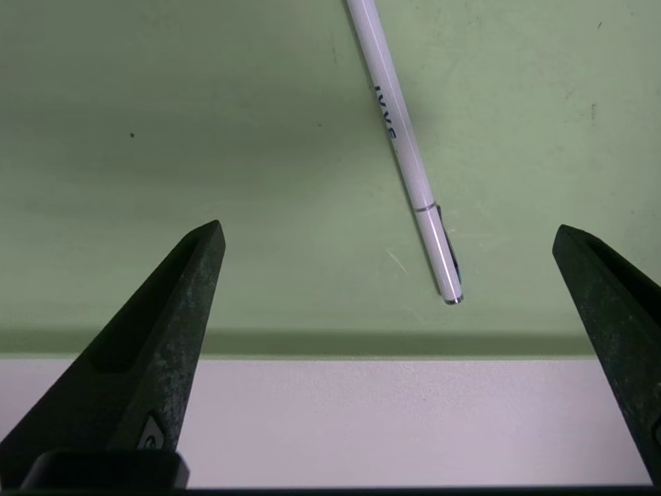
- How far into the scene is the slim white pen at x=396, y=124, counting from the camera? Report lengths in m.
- approximately 0.171 metres
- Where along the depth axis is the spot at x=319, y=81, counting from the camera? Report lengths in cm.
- approximately 16.5 centimetres
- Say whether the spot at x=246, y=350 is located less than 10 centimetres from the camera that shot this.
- no
